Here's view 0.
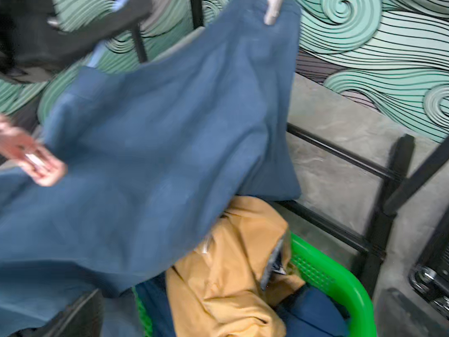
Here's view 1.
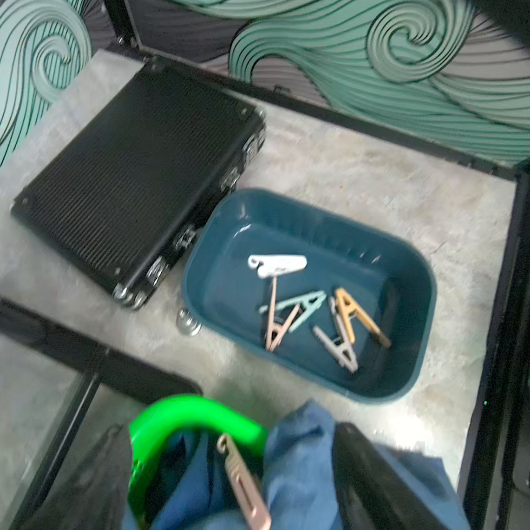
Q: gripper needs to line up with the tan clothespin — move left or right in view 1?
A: right
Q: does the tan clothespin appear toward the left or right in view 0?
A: left
